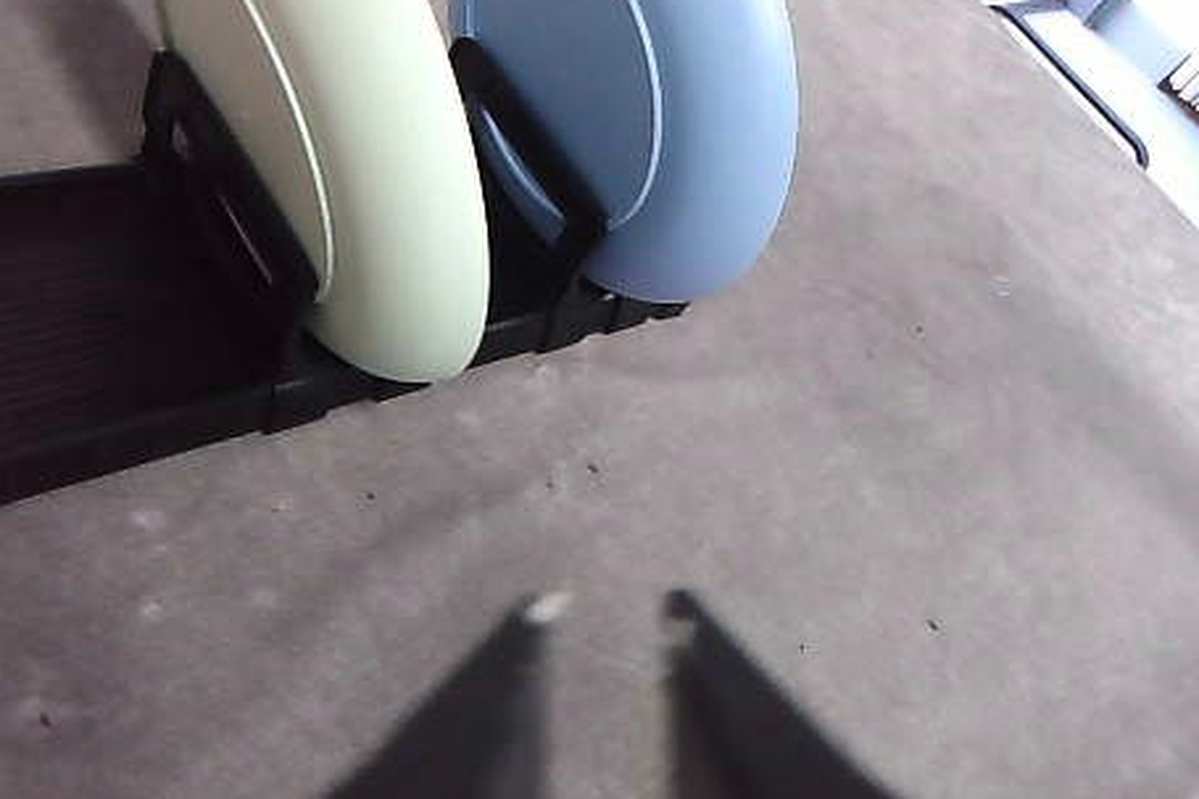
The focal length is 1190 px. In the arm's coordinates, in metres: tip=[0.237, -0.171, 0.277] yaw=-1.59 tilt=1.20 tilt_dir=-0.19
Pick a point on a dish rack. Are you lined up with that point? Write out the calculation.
Dish rack: pixel (40, 330)
Where the gripper would land, going straight down: below the picture
Offset right in the picture ≈ -0.107 m
Offset up in the picture ≈ 0.226 m
Picture right, in the arm's axes = (cos(yaw), sin(yaw)) = (cos(-1.59), sin(-1.59)) = (-0.019, -1.000)
Picture up, in the arm's axes = (-sin(yaw), cos(yaw)) = (1.000, -0.019)
Move = offset right × picture right + offset up × picture up = -0.107 × (-0.019, -1.000) + 0.226 × (1.000, -0.019) = (0.228, 0.103) m
Goal = tip + move = (0.237, -0.171) + (0.228, 0.103) = (0.465, -0.068) m
Distance to move = √(0.228² + 0.103²) = 0.250 m
Lined up (within 0.02 m)? 0.250 ≥ 0.02, so no
